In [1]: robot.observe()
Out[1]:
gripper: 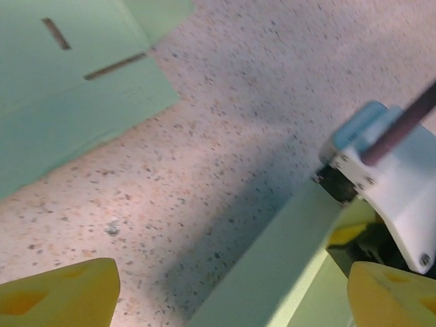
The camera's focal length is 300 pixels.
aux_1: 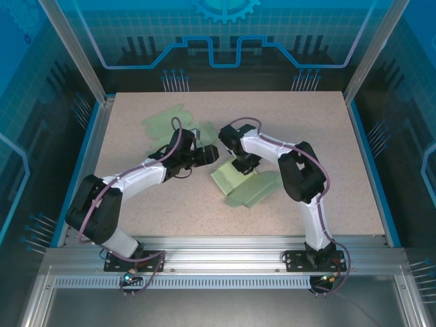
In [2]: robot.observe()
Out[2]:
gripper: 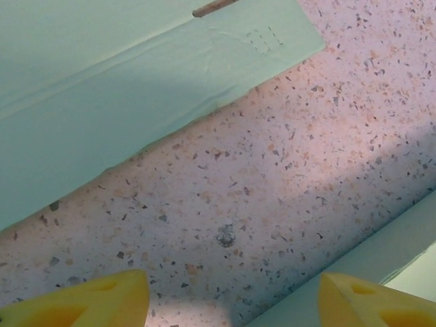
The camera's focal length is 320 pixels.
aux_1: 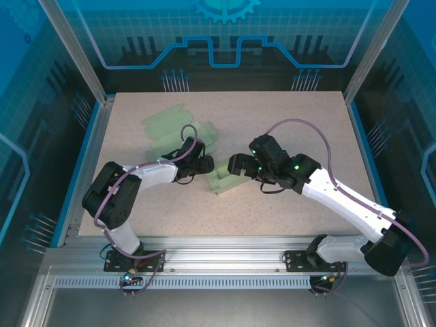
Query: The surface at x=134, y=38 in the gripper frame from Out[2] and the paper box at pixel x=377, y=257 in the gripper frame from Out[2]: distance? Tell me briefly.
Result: I'd say 12.8 centimetres.
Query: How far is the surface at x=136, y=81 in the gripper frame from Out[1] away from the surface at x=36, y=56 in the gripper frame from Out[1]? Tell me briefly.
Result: My estimate is 5.5 centimetres.
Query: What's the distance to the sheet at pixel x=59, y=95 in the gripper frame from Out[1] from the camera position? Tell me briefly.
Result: 17.3 centimetres, roughly.
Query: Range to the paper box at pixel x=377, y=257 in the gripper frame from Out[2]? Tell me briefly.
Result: About 12.4 centimetres.
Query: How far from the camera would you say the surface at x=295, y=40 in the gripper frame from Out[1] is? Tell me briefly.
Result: About 28.3 centimetres from the camera.
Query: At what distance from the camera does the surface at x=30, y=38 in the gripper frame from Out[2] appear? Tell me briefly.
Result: About 11.6 centimetres from the camera.
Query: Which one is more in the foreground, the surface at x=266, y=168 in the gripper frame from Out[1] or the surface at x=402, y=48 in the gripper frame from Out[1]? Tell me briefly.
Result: The surface at x=266, y=168 in the gripper frame from Out[1] is the nearer one.
